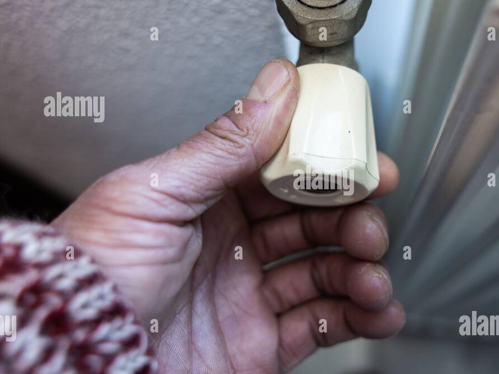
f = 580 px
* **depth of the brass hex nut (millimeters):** 187
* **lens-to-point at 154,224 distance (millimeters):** 228
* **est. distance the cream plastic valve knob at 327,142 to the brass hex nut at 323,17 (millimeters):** 40
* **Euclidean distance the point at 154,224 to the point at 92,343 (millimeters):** 58
